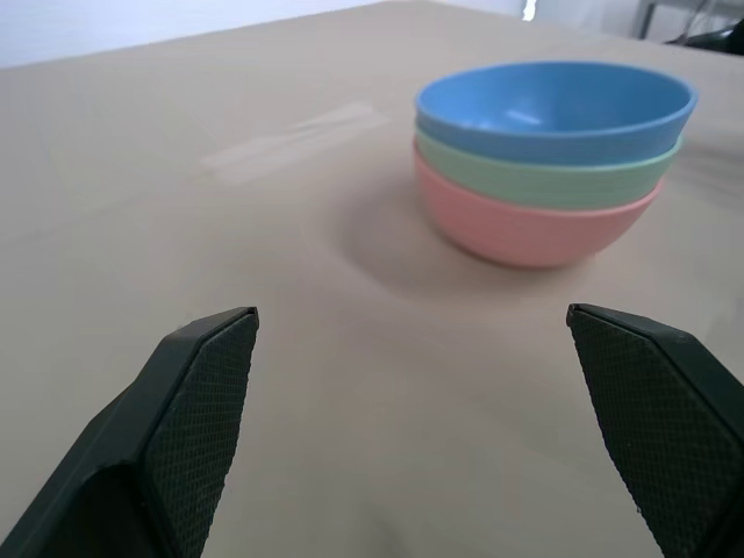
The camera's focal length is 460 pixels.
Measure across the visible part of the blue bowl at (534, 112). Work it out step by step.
Physical span ≈ 12.2 cm
Opposite edges: (417, 109), (688, 116)
Span in the image = √((688 - 417)² + (116 - 109)²) = 271 px
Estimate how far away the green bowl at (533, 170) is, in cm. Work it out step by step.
Physical span ≈ 10.7 cm
Opposite edges: (432, 167), (661, 175)
Span in the image = √((661 - 432)² + (175 - 167)²) = 229 px
Depth = focal length · physical span / span in the image = 460 · 10.7 / 229 = 21.5 cm
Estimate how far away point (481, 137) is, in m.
0.20
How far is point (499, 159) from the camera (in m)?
0.21
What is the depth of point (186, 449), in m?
0.07
